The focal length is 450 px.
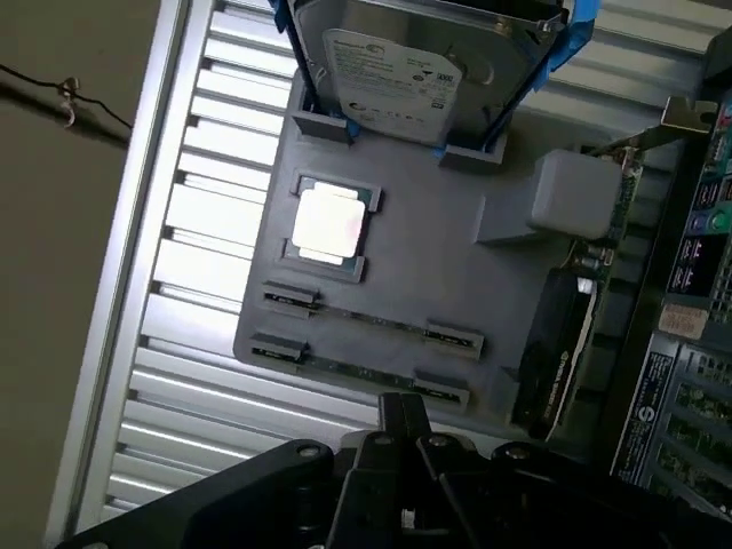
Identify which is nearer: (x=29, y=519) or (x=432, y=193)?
(x=432, y=193)

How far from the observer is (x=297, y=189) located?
29.5cm

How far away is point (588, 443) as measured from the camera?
1.009 ft

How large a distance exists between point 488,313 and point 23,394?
1389 millimetres

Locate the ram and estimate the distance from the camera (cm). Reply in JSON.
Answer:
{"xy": [356, 368], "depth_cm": 30.8}

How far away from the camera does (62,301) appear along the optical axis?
1.185 metres

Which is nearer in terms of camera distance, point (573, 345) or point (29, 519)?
point (573, 345)

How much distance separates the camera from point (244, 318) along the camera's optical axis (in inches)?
12.23

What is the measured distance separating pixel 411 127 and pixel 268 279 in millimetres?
136

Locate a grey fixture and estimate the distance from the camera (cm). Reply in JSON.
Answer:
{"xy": [435, 263], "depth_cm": 30.1}

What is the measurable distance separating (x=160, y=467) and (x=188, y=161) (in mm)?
221

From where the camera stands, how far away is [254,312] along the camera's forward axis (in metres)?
0.309

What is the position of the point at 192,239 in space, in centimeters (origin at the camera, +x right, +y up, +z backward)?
(-12.2, 2.9, -31.8)

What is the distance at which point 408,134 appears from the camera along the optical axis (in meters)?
0.279

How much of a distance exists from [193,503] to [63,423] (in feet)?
4.662

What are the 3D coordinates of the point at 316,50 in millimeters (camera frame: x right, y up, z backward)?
(-22, 102, -199)

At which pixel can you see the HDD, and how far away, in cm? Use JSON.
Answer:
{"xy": [400, 69], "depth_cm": 19.8}

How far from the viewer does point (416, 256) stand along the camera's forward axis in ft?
0.990

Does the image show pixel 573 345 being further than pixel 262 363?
No

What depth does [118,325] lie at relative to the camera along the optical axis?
0.327 metres
